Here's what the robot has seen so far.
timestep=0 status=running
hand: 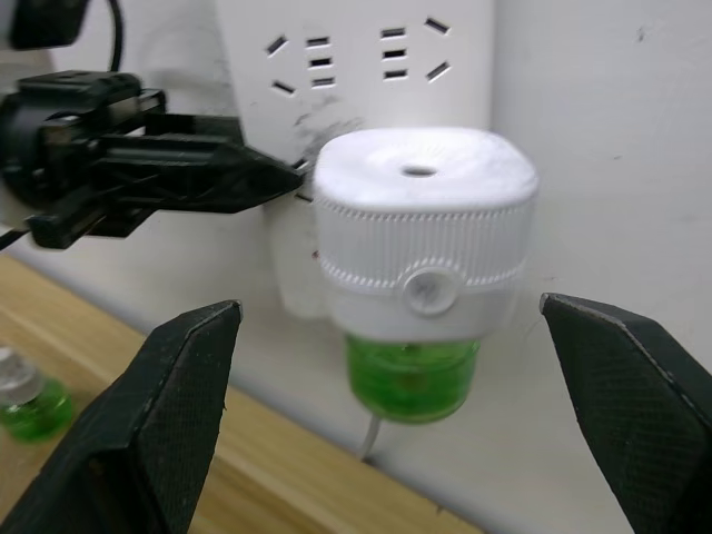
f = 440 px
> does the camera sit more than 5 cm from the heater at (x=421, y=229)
Yes.
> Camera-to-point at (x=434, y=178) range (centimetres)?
10.7 cm.
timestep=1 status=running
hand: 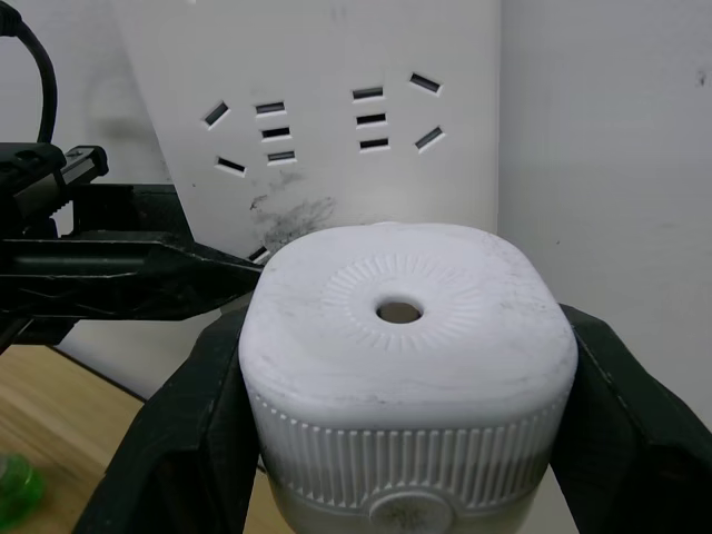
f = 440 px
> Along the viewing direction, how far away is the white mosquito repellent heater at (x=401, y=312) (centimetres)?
8.2 cm.
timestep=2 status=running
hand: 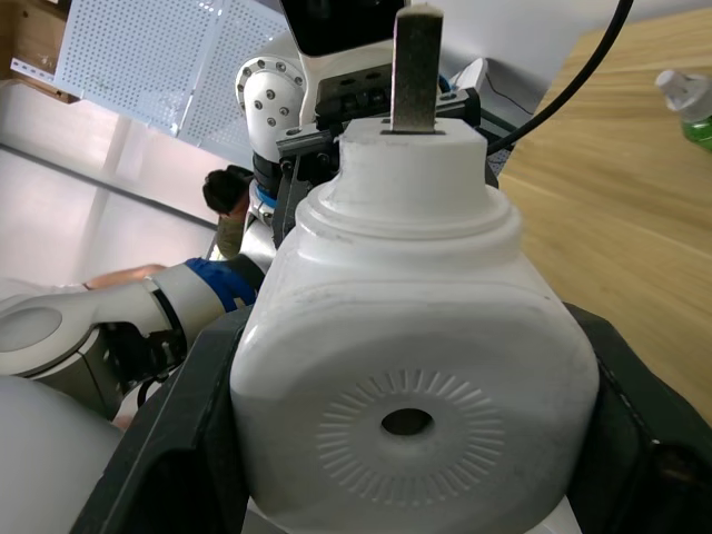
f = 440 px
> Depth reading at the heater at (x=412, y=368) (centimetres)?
6.3 cm.
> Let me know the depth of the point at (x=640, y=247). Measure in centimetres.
34.2 cm.
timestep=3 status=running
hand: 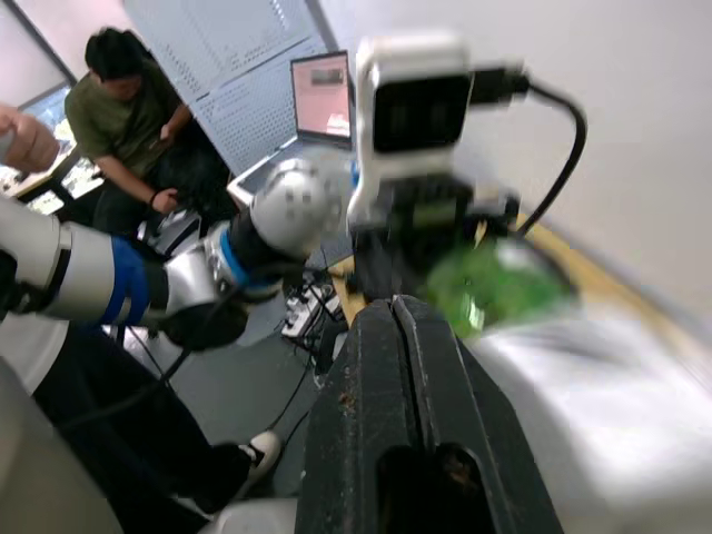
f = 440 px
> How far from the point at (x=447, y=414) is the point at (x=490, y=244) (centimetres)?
14.5 cm.
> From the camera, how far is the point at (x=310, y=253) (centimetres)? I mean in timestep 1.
9.1 cm.
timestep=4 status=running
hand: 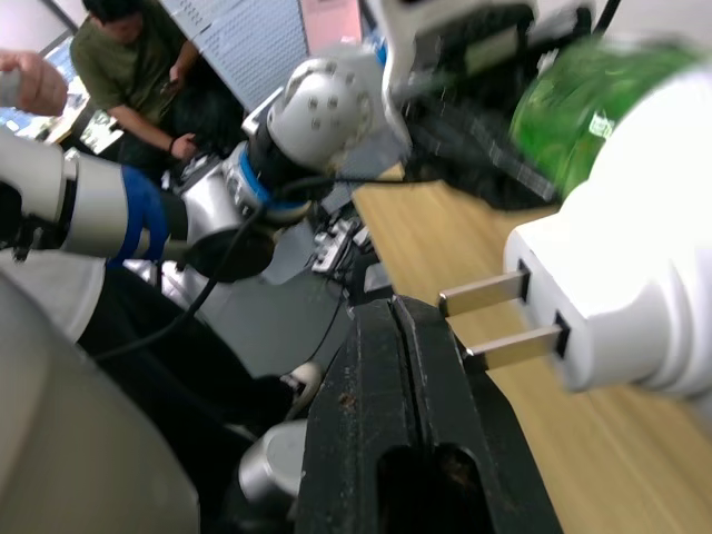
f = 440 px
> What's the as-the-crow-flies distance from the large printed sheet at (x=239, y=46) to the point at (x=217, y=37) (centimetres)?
6.4 cm.
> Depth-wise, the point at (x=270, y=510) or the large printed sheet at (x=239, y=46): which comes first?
The point at (x=270, y=510).
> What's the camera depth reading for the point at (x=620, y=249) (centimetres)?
7.7 cm.
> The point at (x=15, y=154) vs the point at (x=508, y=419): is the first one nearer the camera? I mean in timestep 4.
No.
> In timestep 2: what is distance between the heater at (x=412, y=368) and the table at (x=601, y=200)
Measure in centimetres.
40.9 cm.
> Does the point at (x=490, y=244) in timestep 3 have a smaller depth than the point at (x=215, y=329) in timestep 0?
No.
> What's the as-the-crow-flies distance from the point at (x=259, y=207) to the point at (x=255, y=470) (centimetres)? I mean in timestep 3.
104.8 cm.
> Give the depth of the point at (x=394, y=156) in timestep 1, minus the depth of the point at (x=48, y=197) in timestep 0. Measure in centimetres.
-4.1 cm.
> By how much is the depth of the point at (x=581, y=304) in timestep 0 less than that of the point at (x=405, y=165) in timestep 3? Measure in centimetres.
11.2 cm.
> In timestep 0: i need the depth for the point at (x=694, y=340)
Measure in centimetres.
18.7 cm.
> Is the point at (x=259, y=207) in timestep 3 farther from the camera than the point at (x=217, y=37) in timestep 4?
No.
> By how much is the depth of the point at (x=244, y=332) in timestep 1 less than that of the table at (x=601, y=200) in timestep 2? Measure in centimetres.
32.8 cm.
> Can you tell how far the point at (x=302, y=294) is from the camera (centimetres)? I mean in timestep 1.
7.9 cm.
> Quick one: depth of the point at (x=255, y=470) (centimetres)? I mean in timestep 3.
115.9 cm.
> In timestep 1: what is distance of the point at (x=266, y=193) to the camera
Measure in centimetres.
11.2 cm.
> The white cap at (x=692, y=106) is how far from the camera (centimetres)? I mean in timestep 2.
29.7 cm.
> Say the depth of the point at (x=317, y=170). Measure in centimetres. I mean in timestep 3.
29.0 cm.
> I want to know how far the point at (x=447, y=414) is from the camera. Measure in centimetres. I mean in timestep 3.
6.2 cm.
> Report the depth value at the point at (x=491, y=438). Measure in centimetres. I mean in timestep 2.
6.9 cm.
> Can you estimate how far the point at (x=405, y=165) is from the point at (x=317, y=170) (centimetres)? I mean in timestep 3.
10.1 cm.
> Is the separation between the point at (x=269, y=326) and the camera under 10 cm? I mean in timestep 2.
Yes.
